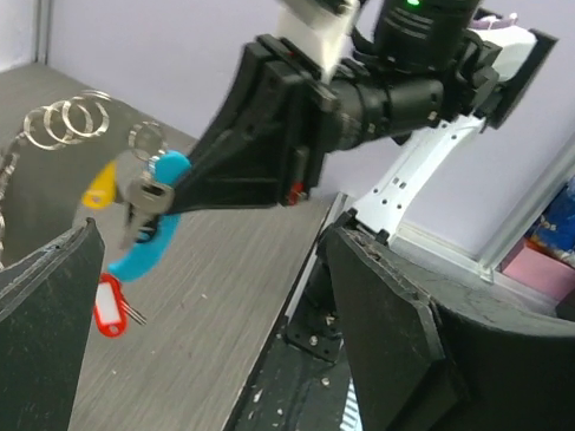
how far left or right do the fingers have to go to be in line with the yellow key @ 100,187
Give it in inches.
2.9 in left

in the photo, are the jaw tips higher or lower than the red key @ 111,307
higher

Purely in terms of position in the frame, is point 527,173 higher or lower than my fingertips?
higher

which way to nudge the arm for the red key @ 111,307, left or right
left

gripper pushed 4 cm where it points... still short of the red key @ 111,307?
yes

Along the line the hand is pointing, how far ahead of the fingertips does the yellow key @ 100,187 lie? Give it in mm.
98 mm

